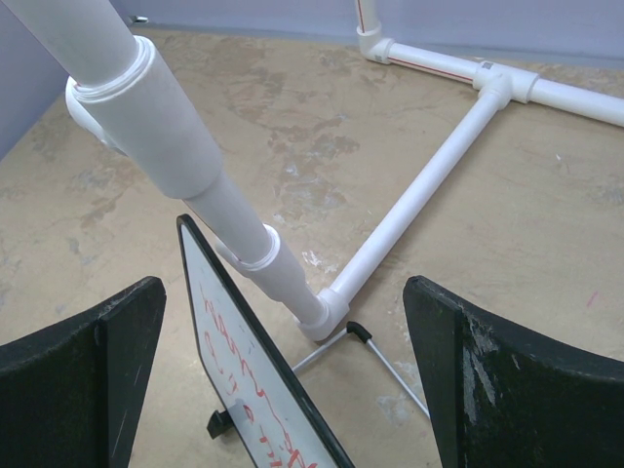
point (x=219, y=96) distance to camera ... 65.1 centimeters.
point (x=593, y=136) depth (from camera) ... 46.6 centimeters.
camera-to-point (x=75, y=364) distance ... 8.3 centimeters.
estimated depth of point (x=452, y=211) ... 45.9 centimeters.
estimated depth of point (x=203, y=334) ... 35.0 centimeters.
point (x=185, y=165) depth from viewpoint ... 17.5 centimeters.
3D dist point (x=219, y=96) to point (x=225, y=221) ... 48.9 centimeters.
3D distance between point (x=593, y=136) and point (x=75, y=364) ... 53.3 centimeters.
